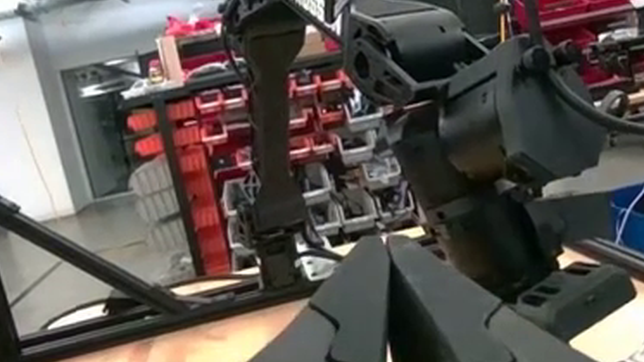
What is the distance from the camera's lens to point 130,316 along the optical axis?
2.388 feet

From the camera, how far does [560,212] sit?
14.57 inches

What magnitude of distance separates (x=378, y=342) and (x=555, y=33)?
4.226 meters

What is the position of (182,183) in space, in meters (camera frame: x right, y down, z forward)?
(-0.597, 0.009, 2.400)

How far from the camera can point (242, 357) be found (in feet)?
1.976

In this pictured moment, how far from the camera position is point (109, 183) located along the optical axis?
4897 millimetres

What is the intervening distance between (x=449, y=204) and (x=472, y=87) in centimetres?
7.8

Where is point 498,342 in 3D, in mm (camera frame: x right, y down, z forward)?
(20, 18, 64)

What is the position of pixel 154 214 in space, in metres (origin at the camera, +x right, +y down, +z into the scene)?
(-0.750, 0.149, 2.522)

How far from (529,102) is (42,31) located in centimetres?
513.8

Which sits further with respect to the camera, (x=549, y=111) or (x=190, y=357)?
(x=190, y=357)

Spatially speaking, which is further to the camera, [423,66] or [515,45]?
[423,66]

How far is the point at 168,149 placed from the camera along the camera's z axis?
2395 mm

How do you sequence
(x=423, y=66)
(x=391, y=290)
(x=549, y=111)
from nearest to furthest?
(x=391, y=290) → (x=549, y=111) → (x=423, y=66)

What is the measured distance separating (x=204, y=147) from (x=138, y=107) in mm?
366

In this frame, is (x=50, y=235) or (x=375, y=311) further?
(x=50, y=235)

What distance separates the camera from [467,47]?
356 millimetres

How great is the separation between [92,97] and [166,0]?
3.422 ft

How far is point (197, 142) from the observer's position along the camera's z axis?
2344 millimetres

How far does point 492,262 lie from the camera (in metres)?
0.343

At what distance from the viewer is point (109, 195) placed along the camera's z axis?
4.919m

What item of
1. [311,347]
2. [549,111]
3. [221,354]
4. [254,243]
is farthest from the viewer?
[254,243]

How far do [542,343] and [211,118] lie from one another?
7.430 feet
